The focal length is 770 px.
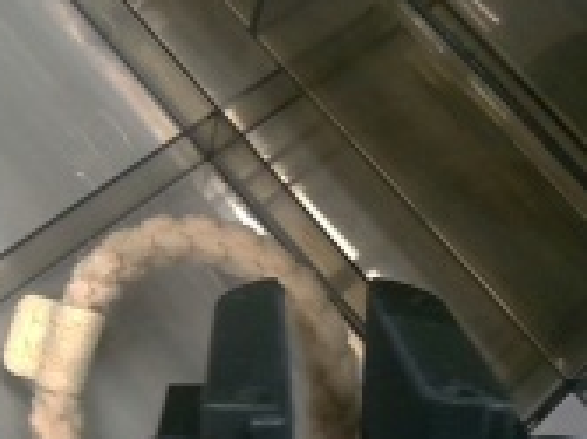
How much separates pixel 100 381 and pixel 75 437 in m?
0.030

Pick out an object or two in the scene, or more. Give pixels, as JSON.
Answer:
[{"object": "cream braided bracelet", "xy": [166, 247]}]

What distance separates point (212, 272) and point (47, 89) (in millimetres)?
50

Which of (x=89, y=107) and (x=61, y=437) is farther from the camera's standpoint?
(x=89, y=107)

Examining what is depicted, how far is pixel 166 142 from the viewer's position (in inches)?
5.91

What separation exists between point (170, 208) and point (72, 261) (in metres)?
0.021

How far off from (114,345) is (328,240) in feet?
0.152

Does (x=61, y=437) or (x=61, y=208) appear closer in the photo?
(x=61, y=437)

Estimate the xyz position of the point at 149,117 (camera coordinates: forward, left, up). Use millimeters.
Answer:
(152, 29, 20)

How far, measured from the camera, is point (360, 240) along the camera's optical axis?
0.492ft

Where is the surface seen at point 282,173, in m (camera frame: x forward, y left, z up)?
(0.151, 0.002, 0.009)

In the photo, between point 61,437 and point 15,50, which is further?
point 15,50

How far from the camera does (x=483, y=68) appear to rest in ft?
0.297

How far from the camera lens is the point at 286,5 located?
11.7cm

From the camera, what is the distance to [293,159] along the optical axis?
0.496ft

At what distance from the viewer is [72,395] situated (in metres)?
0.101

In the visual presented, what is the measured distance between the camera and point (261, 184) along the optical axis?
15.0 cm

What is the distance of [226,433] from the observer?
0.069m
